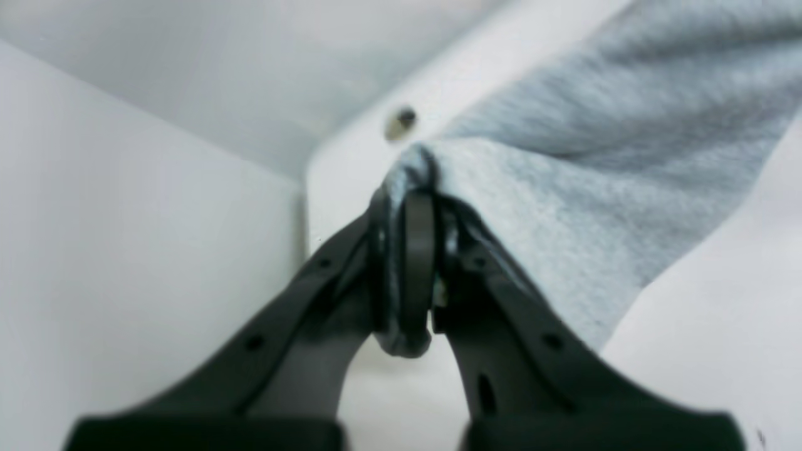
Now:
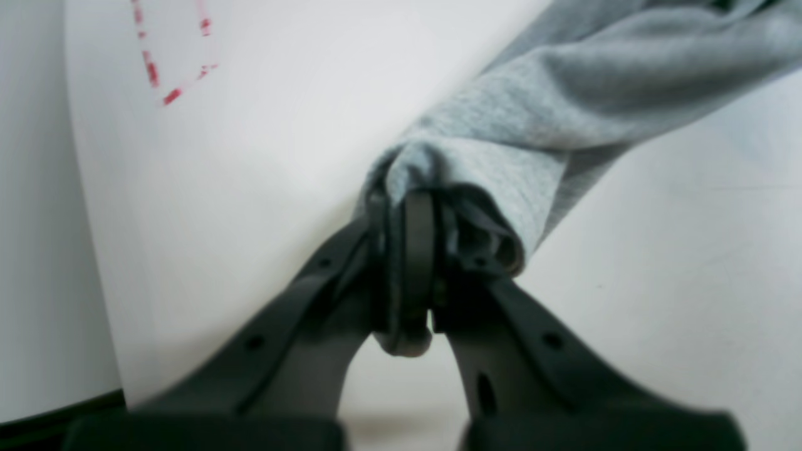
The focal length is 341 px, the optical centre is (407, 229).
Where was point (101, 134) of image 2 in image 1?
hidden
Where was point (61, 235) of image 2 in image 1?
hidden
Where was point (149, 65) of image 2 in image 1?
hidden
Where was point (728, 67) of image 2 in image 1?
out of view
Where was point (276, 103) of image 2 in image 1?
hidden
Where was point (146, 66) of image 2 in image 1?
hidden
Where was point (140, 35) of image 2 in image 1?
hidden
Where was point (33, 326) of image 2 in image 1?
out of view
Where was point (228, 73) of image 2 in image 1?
hidden
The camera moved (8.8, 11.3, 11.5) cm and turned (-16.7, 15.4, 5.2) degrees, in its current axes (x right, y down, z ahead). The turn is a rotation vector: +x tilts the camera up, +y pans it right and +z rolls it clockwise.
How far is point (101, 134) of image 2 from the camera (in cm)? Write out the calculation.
In image 1: hidden, so can't triangulate
Depth by eye ≈ 36.8 cm
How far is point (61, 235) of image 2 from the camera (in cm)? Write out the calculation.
In image 1: hidden, so can't triangulate
Depth by eye ≈ 43.5 cm
